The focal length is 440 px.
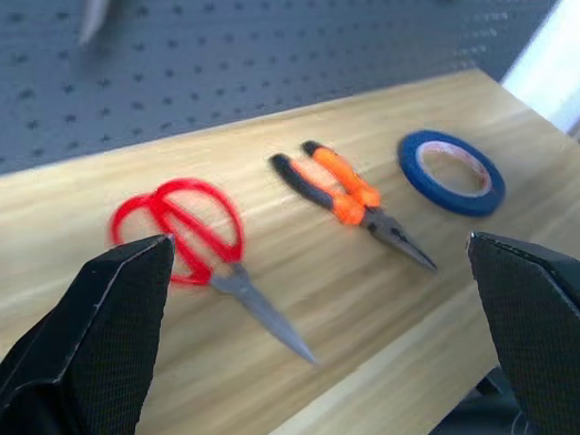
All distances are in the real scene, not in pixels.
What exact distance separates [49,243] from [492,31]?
1.952ft

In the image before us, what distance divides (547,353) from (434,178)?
0.38 m

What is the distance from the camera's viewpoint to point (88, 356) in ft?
0.21

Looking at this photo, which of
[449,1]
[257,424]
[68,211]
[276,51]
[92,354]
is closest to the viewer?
[92,354]

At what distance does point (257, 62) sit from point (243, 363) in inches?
9.63

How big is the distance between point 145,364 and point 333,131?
1.263 feet

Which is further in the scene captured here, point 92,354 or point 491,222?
point 491,222

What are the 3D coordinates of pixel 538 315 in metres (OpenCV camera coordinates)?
(0.044, 0.017, 0.078)

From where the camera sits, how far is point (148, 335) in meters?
0.09

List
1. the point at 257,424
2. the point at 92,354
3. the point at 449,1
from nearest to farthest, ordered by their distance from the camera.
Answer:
the point at 92,354, the point at 257,424, the point at 449,1

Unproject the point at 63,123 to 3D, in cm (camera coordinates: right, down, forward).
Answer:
(-15.9, -6.6, 30.0)

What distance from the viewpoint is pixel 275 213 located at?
0.35m

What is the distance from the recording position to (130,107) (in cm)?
32.4

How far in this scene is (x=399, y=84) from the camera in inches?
21.43

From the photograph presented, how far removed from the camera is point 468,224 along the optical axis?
408 mm

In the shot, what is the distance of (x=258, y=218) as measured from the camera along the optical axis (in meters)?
0.34

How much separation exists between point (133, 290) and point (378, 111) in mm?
453

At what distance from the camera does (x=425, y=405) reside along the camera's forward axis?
0.927 ft

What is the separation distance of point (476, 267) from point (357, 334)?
209 millimetres

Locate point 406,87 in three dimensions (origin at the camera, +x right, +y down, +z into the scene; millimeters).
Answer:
(145, -164, 548)

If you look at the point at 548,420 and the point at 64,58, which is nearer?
the point at 548,420

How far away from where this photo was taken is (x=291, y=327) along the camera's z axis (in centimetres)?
28.4

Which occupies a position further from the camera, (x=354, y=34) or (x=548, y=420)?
(x=354, y=34)
